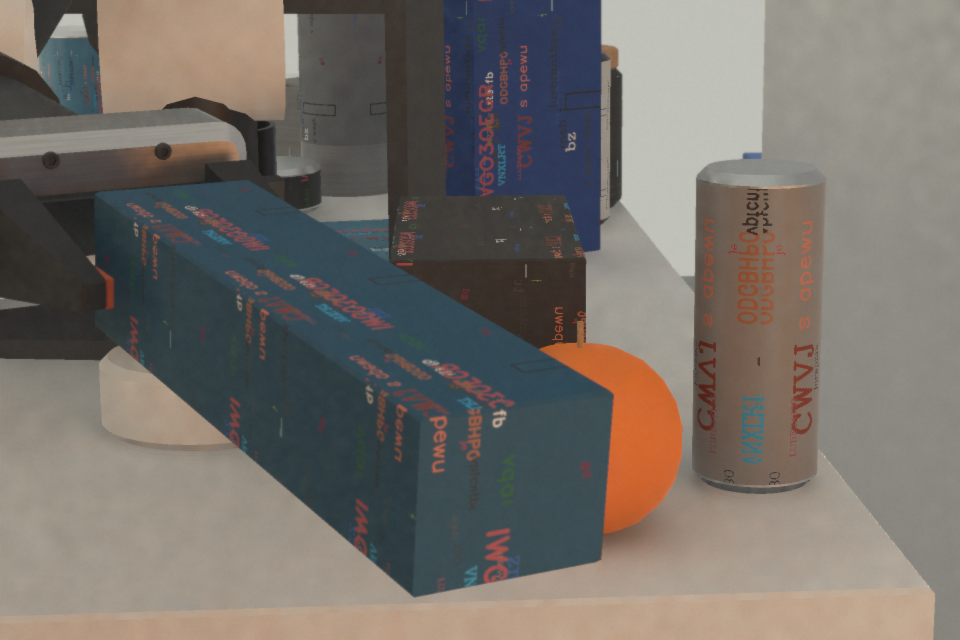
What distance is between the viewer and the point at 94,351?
1.093 m

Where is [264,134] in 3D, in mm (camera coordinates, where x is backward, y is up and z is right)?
(-1145, 103, -120)

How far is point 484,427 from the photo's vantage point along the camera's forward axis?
405mm

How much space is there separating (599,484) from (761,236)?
16.60 inches

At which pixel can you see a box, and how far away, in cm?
(359, 385), 41.9 cm

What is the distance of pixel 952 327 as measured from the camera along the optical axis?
177.0cm

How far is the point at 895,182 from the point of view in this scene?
1.943m

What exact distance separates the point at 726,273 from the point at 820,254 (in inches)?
1.61

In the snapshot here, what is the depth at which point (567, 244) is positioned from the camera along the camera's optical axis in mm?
875

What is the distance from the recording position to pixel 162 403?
0.920 metres

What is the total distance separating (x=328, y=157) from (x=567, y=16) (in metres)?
0.326

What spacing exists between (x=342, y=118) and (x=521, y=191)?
294 mm

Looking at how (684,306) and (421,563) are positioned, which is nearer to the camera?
(421,563)

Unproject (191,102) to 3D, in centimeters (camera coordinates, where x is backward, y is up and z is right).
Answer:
(-90.9, 9.6, -12.7)

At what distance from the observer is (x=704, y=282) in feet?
2.789

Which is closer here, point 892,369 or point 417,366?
point 417,366

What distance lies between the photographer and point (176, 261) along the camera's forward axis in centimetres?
50.2

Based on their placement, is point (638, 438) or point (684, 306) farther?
point (684, 306)
